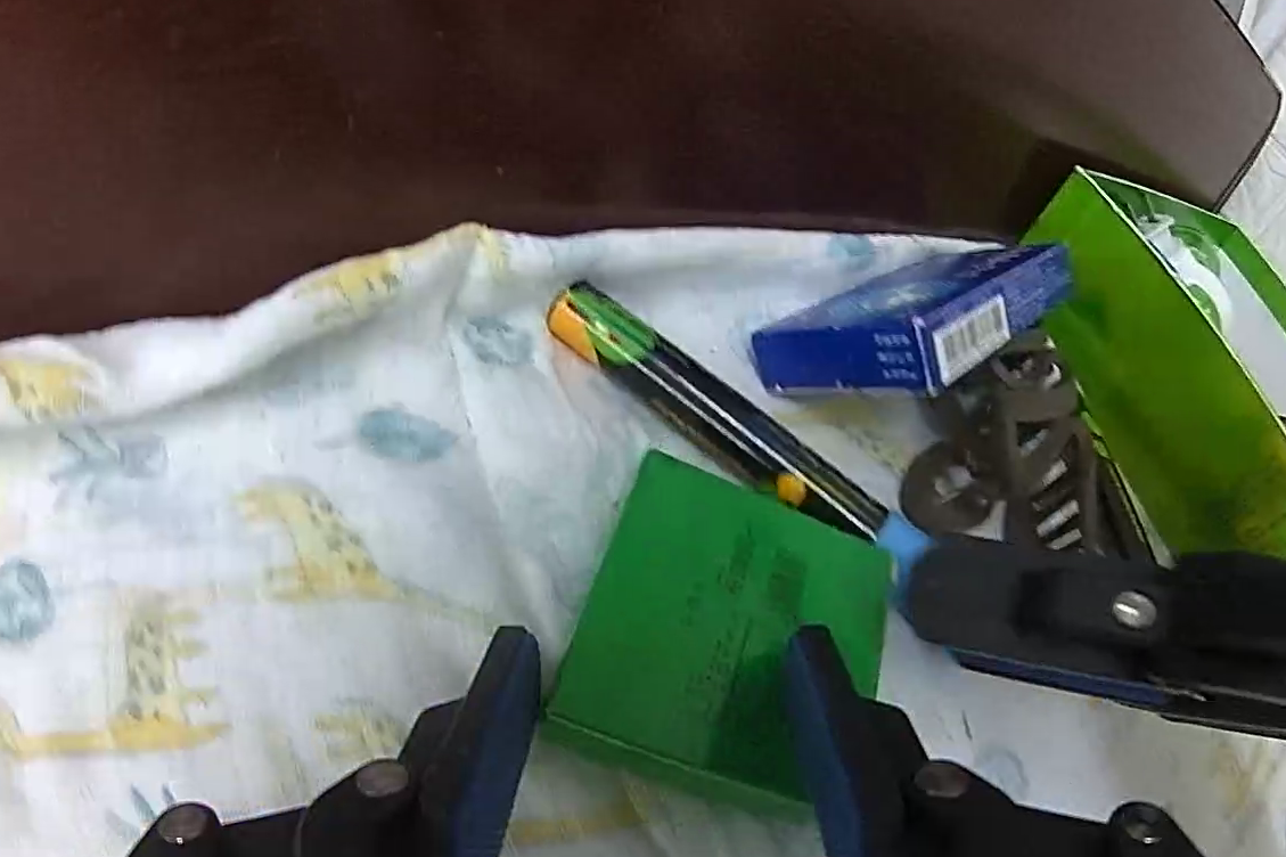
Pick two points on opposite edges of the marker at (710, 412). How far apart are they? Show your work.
True span ~ 9.8 cm
Opposite edges: (555, 298), (883, 540)
Apparent span = sqrt((883 - 555)**2 + (540 - 298)**2) = 408 px
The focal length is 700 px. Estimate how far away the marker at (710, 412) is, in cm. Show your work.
Depth = focal length * true span / apparent span = 700 * 9.8 / 408 = 16.8 cm
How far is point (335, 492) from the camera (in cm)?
13.5
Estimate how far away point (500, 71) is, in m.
0.124
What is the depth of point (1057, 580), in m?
0.097
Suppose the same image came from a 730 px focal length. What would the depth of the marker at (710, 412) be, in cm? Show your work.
Depth = focal length * true span / apparent span = 730 * 9.8 / 408 = 17.5 cm
